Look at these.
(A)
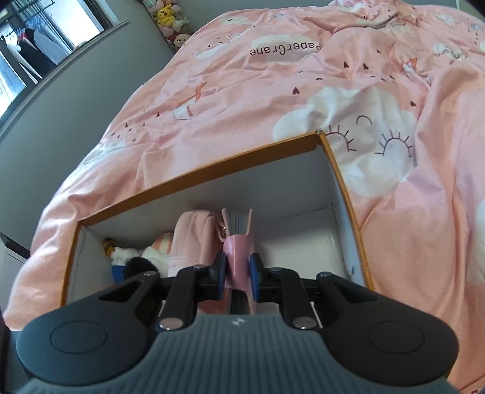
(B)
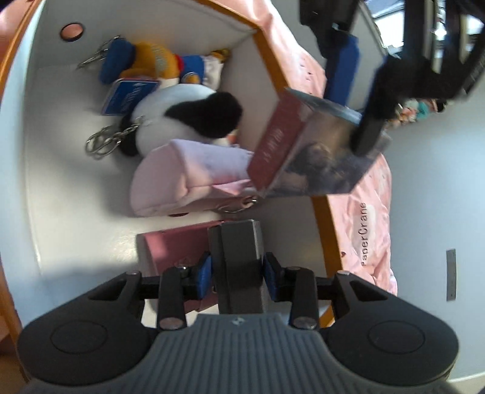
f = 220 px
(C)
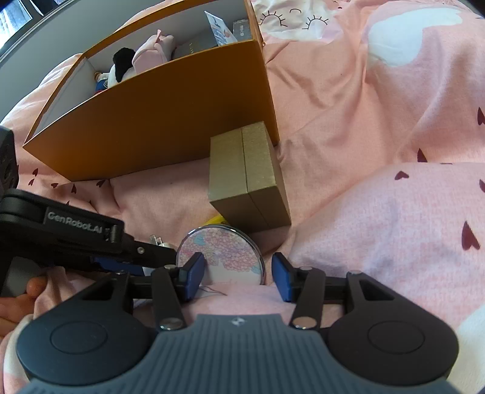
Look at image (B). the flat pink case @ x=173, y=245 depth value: 0.174 m.
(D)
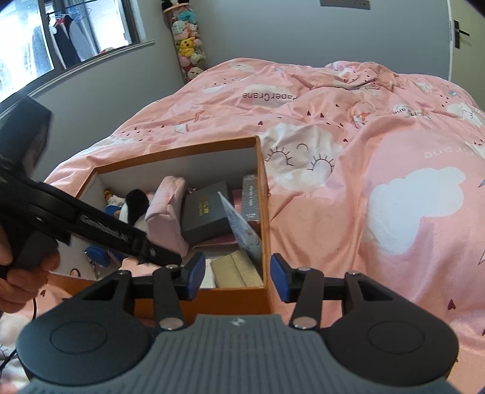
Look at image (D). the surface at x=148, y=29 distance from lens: 1.492 m.
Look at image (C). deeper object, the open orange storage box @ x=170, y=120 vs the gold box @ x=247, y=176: The open orange storage box.
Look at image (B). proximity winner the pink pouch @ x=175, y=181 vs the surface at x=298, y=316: The surface at x=298, y=316.
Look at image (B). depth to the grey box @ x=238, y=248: 0.129 m.
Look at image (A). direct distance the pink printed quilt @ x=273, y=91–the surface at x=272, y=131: 0.076 m.
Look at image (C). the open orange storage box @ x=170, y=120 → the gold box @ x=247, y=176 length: 0.095 m.
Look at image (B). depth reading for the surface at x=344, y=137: 0.112 m.
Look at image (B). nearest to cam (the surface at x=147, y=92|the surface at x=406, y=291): The surface at x=147, y=92.
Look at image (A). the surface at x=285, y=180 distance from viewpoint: 0.193 m.
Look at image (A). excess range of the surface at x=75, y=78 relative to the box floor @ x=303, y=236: 0.819 m.
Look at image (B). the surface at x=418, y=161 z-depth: 1.521 m.
